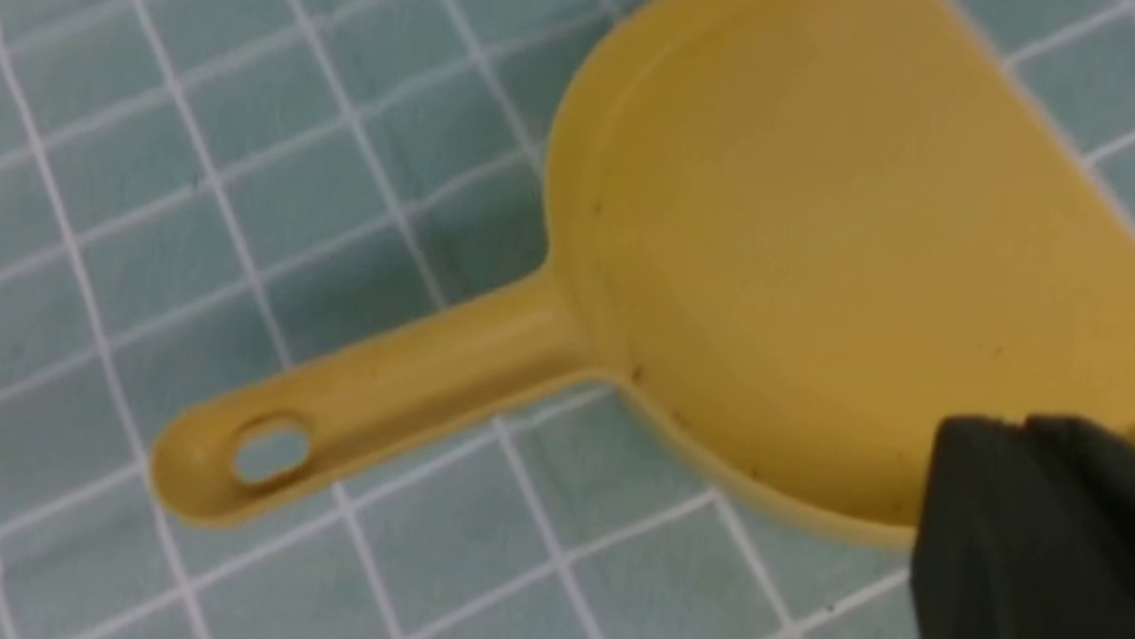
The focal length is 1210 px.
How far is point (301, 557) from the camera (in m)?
0.337
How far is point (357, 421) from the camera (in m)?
0.313
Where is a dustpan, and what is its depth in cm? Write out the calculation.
Location: (863, 277)
Edge pixels: (150, 468), (1083, 171)
Size in the image = √((1083 − 150)² + (468 − 171)²) = 979 px
Real size ≈ 27.6 cm
Distance = focal length × real size ÷ size in the image = 1210 × 27.6 ÷ 979 = 34.1 cm
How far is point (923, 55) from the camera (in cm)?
38.7
